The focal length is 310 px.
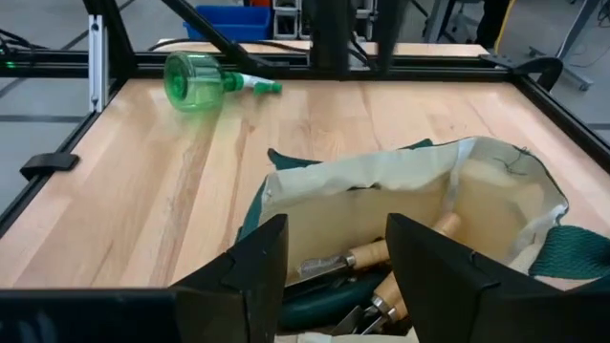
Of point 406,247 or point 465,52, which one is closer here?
point 406,247

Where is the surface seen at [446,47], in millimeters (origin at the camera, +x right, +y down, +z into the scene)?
(322, -283, 703)

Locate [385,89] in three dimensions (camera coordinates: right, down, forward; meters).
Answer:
(0.146, -0.149, 0.561)

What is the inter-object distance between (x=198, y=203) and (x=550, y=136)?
0.521 m

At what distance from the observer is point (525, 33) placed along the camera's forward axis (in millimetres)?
3087

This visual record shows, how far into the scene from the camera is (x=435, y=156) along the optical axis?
22.9 centimetres

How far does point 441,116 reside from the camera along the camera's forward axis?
50.2 cm

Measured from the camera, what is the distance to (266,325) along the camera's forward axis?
7.6cm

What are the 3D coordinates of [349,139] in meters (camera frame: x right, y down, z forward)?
(0.064, -0.045, 0.449)

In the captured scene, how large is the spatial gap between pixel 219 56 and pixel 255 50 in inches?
4.15

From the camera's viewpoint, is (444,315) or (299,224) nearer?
(444,315)

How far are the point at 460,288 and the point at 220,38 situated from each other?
54.9cm

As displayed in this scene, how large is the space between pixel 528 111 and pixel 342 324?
0.515 meters

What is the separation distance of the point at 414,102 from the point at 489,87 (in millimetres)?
173

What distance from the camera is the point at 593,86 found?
8.066 feet

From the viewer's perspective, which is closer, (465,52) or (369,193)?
(369,193)

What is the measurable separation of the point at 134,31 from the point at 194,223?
293.6 cm

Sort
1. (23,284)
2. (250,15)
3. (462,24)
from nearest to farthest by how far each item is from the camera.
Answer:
1. (23,284)
2. (250,15)
3. (462,24)

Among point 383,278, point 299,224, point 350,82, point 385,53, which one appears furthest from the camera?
point 350,82

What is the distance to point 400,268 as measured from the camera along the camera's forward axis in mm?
93

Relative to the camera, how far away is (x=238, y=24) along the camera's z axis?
217.6 centimetres

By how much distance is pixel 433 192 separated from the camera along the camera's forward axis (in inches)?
9.54

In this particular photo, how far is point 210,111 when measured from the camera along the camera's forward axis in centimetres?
49.2
